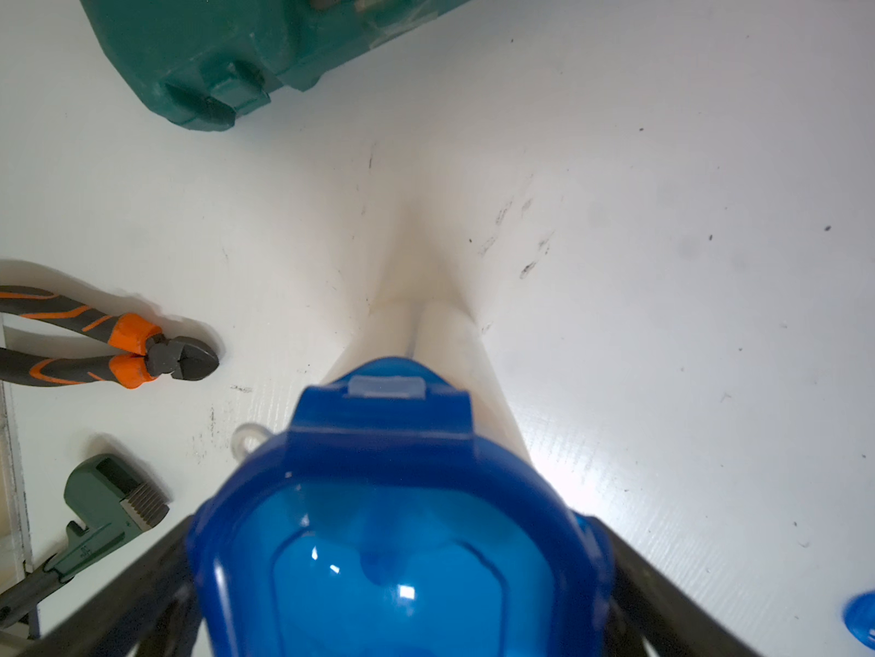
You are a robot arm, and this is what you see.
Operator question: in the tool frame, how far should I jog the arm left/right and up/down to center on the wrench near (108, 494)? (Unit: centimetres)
left by 18.8 / down by 11.4
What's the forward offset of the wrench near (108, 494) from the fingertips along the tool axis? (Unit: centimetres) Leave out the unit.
10.8
